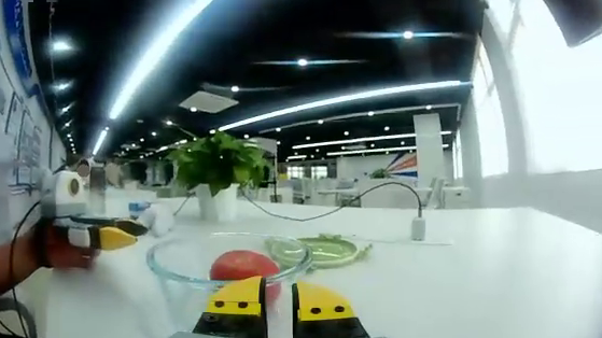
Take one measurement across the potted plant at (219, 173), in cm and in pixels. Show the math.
True span ≈ 26.5 cm
Endpoints: (195, 190), (258, 148)
Span in the image = √((258 - 195)² + (190 - 148)²) = 76 px
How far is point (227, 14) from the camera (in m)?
2.25
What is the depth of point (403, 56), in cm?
297.8
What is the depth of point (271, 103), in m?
4.65
